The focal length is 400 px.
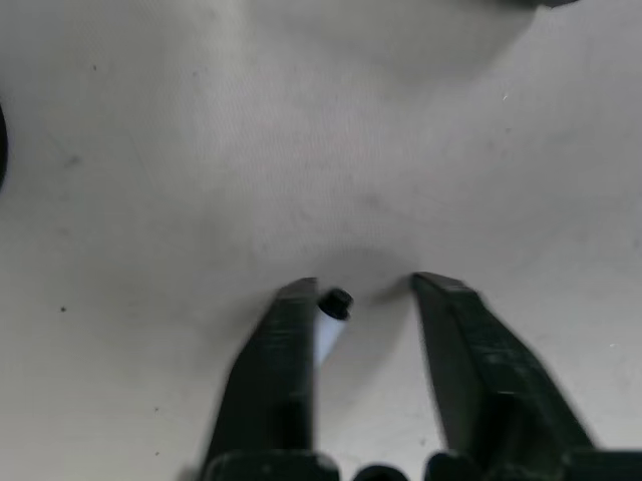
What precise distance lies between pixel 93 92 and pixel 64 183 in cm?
2.5

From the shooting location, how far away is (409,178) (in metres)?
0.10

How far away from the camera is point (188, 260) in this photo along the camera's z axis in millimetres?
111

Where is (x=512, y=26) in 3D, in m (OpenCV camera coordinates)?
(0.044, -0.050, 0.090)

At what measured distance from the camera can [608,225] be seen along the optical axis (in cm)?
11.0

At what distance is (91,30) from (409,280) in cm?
10.1

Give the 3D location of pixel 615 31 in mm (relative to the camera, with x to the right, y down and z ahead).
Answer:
(70, -50, 94)

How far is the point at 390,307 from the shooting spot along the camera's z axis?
0.12 metres

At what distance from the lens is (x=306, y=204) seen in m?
0.11

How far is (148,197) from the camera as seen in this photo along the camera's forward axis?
10.4cm

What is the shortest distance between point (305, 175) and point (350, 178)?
0.01 m

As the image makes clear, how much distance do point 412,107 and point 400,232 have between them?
3.2cm

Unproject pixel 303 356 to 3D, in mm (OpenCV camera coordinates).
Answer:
(-3, 19, 68)

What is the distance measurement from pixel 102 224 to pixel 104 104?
0.104 feet

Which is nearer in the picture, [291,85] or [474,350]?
[474,350]

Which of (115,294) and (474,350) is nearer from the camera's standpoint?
(474,350)

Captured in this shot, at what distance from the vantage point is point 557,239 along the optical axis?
0.362 ft

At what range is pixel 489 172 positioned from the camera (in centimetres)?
10.3

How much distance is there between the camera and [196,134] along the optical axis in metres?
0.10

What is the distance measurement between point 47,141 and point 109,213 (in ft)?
0.07
